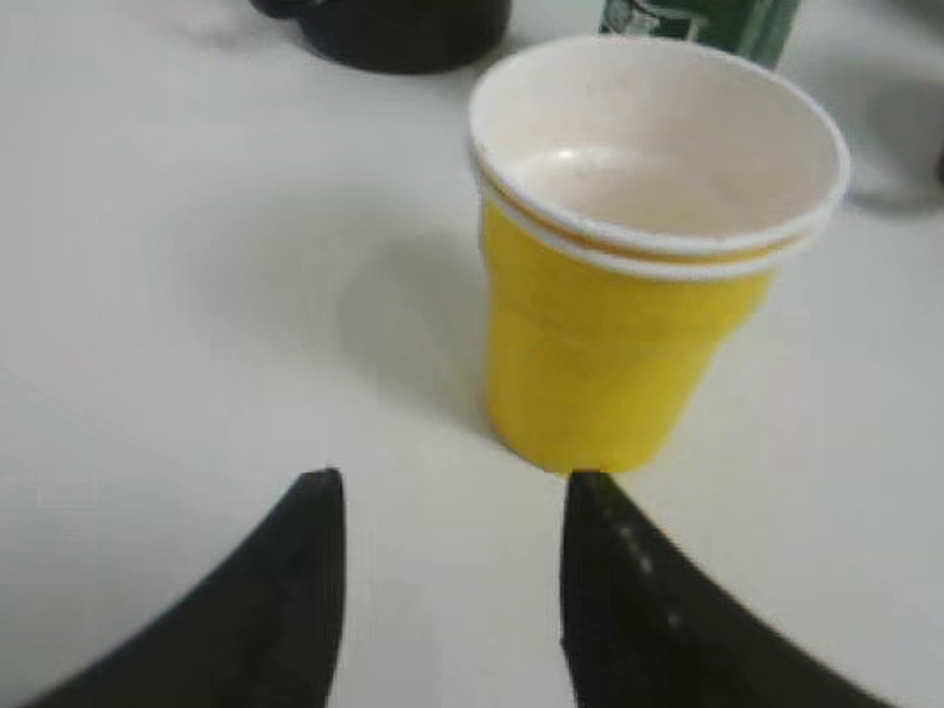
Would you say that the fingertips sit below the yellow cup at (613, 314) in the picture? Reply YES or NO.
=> YES
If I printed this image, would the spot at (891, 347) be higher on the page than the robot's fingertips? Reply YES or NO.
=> YES
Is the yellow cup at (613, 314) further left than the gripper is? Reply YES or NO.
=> NO
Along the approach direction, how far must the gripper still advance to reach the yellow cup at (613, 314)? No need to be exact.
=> 4 centimeters
